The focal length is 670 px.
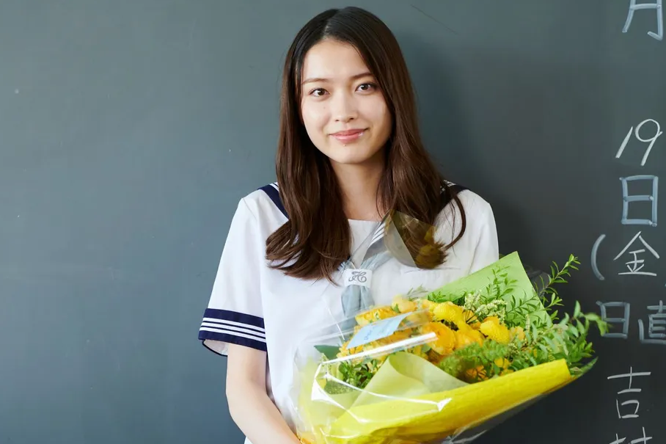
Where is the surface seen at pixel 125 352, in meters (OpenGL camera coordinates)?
(-0.52, -0.33, -1.68)

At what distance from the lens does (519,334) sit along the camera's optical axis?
1004 millimetres

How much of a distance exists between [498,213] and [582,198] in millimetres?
218

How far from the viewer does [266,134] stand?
5.58ft

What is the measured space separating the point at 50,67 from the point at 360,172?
822 mm

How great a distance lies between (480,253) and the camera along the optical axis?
1421 mm

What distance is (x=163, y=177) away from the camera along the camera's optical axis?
1.69 metres

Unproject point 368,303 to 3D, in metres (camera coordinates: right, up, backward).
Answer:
(0.07, -0.16, -1.28)

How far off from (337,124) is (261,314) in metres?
0.42

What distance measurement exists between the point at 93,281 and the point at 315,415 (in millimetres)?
880

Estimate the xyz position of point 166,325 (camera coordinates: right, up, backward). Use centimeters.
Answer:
(-42, -26, -169)

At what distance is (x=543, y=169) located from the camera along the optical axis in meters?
1.72

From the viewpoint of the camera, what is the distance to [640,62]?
1.71 metres

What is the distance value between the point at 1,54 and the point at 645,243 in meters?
1.68

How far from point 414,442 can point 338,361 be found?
0.17 m

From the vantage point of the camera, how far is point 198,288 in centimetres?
169

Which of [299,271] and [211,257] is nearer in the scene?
[299,271]

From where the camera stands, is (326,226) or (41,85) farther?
(41,85)

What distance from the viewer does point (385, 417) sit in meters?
0.92

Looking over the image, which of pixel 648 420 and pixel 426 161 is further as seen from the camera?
pixel 648 420

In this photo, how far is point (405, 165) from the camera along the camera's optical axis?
4.72 feet
